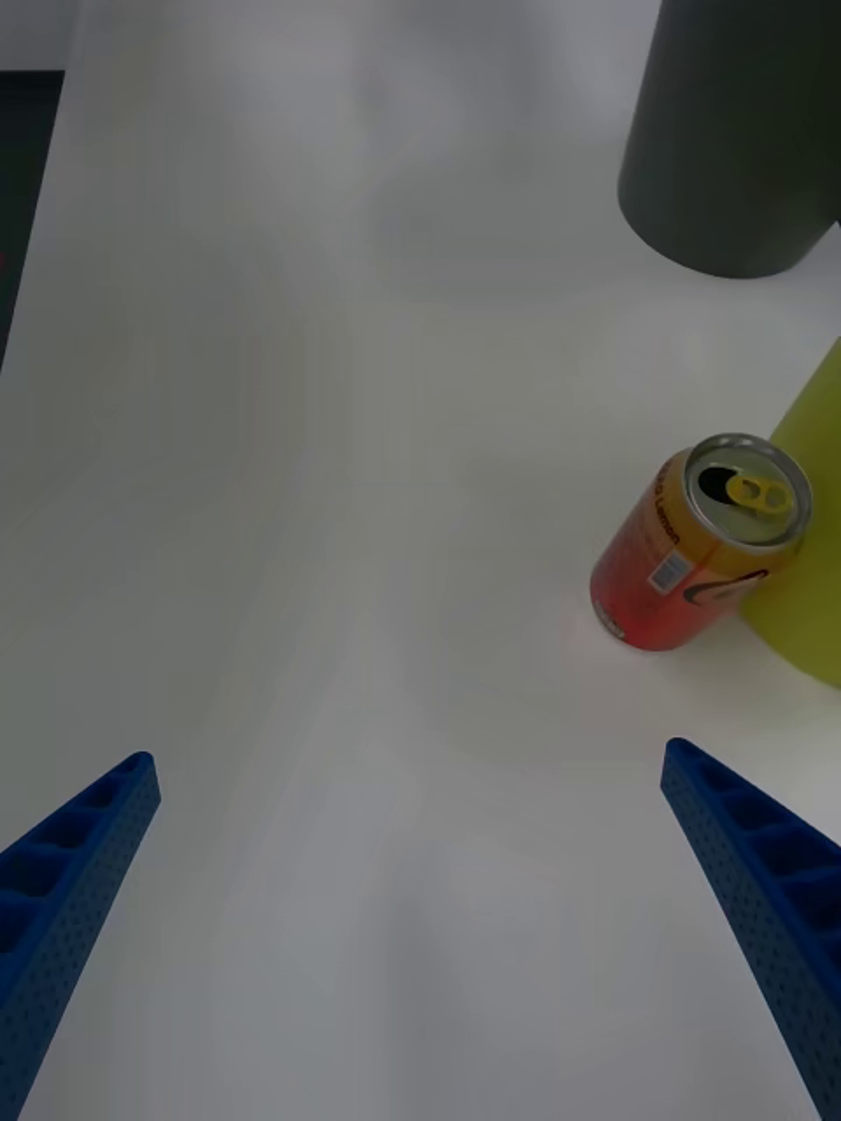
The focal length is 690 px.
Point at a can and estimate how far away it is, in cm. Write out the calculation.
Location: (708, 528)
Edge pixels: (650, 484), (743, 595)
Span in the image = √((743 - 650)² + (595 - 484)²) = 145 px
Physical span ≈ 6.1 cm
Distance = focal length × physical span / span in the image = 690 × 6.1 / 145 = 29.0 cm
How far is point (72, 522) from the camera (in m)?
0.37
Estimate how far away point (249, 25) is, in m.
0.59
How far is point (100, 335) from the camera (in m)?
0.43
